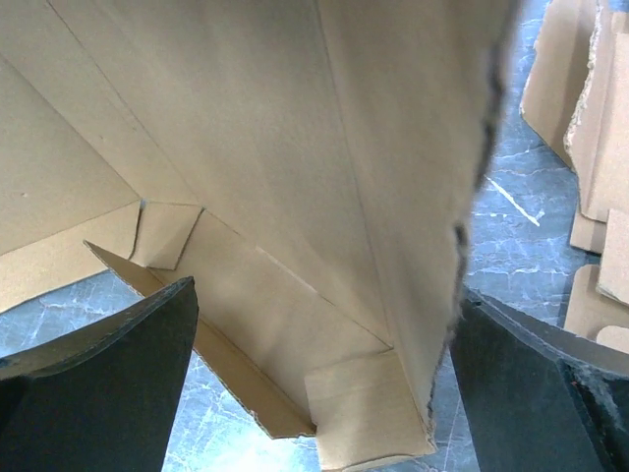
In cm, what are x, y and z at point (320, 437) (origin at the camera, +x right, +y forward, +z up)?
(0.4, 22.9, -10.9)

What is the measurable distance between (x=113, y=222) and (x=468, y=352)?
313 mm

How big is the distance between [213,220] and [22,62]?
150 mm

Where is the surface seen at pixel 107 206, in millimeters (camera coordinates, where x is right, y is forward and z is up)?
(-171, 354, 24)

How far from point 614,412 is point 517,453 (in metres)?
0.037

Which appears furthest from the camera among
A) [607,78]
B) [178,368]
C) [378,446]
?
[607,78]

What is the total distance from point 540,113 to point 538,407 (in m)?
0.240

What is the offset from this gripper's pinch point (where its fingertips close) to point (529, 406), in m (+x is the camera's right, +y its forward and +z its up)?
(0.042, -0.064, -0.018)

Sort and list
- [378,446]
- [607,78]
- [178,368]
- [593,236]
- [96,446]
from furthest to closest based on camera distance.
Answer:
[607,78] → [593,236] → [378,446] → [178,368] → [96,446]

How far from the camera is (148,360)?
0.107m

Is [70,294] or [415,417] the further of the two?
[70,294]

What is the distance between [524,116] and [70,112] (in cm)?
28.8

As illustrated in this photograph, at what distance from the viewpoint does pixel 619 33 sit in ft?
1.059

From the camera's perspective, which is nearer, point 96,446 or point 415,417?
point 96,446

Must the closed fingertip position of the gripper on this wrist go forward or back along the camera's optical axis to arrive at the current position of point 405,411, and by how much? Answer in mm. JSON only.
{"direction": "forward", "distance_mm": 77}

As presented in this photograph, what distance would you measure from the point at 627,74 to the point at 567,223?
136 mm

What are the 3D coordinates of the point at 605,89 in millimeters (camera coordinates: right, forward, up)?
(206, 294, 103)

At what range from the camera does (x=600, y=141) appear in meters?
0.276

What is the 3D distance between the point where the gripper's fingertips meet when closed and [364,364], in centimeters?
11.4

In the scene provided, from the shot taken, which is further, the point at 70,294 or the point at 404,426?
the point at 70,294

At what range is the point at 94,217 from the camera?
35.9cm

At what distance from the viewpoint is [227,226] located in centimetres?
31.9

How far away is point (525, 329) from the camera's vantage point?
94mm

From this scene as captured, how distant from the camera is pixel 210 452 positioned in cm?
23.9

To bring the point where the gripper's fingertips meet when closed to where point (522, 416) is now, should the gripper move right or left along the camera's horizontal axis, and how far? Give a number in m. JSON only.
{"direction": "right", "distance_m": 0.042}

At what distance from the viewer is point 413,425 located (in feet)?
0.727

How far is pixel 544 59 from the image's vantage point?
11.10 inches
